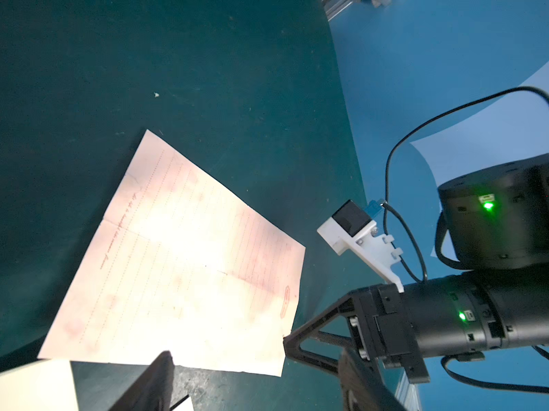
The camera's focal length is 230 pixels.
What distance is point 52,37 from the camera at?
(A) 13.1 centimetres
(B) 6.9 centimetres
(C) 24.6 centimetres
(D) 3.7 centimetres
Answer: (A)
How much depth separates point 90,389 from point 273,117?
(A) 15.3 centimetres
(B) 8.0 centimetres
Answer: (A)
Let me check the distance from point 114,24 to point 96,111.
(A) 12.6 centimetres
(B) 6.1 centimetres
Answer: (B)
Which is closest to the camera between point 215,55 and point 114,24?
(A) point 114,24
(B) point 215,55
Answer: (A)
